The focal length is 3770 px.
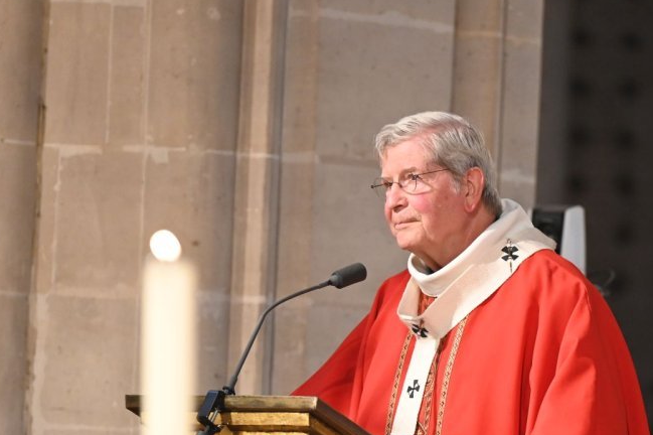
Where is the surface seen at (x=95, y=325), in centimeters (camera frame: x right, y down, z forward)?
(-73, 34, 1200)

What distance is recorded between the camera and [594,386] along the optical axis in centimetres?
822

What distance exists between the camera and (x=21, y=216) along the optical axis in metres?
12.2

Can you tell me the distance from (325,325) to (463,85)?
3.26ft

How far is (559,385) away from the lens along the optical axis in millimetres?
8242

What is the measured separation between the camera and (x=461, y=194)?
886 cm

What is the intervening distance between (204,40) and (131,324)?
939mm

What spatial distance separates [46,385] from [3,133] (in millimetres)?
821

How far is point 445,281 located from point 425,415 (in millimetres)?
328

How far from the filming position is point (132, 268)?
12.0 meters

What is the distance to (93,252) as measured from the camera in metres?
12.0

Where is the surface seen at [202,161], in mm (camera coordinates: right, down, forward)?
(-394, -178, 12043)

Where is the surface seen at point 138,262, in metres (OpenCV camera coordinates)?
(-0.60, 0.14, 12.01)

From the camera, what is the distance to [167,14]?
12.1m

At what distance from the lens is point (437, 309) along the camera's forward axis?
9033 mm

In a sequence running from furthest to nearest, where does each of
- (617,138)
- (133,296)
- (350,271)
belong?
1. (617,138)
2. (133,296)
3. (350,271)

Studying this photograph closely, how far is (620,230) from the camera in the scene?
47.8 feet

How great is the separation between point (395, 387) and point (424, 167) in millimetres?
625

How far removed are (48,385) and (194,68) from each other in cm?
111

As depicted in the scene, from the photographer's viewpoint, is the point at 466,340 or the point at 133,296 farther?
the point at 133,296

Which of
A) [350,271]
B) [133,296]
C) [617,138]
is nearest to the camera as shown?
[350,271]

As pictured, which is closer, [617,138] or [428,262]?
[428,262]

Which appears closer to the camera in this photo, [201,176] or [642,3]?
[201,176]
